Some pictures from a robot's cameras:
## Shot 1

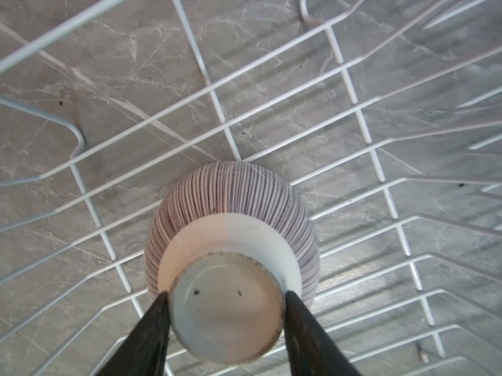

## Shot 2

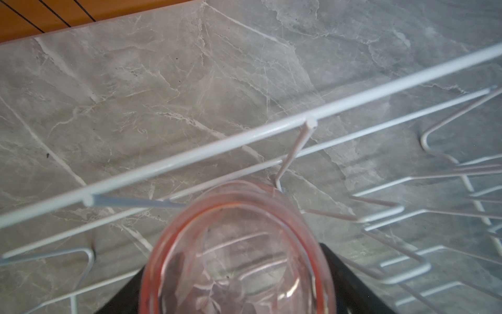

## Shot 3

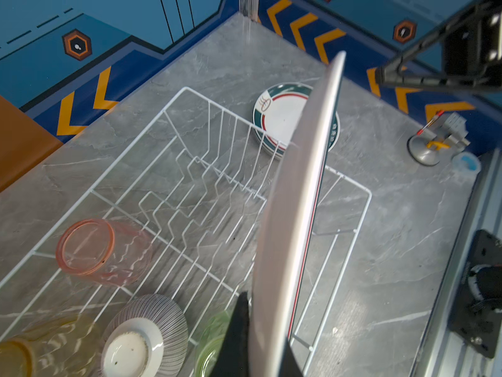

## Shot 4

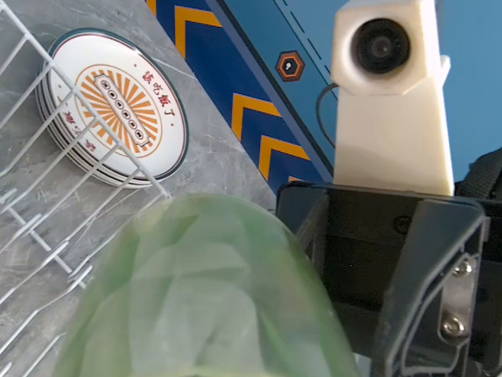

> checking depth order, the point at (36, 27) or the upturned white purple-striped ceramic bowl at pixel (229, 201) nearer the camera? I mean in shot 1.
The upturned white purple-striped ceramic bowl at pixel (229, 201)
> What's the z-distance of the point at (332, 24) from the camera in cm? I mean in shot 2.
19.9 centimetres
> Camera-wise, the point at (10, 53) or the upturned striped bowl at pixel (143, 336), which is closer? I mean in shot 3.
The upturned striped bowl at pixel (143, 336)
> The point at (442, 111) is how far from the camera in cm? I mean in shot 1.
17.0 centimetres
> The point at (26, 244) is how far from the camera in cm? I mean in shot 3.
35.7 centimetres
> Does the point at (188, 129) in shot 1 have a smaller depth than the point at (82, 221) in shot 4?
Yes
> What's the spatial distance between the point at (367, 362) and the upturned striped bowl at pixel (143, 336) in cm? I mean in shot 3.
32.6 centimetres
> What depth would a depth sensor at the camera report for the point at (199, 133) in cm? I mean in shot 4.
59.4 centimetres
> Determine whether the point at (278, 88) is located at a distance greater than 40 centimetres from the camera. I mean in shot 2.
No
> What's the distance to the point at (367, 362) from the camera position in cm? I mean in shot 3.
32.6 centimetres
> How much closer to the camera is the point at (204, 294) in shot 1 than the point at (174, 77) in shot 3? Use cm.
40.8 centimetres
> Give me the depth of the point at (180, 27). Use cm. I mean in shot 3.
50.8 centimetres
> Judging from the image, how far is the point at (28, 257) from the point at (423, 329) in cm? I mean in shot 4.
32.0 centimetres
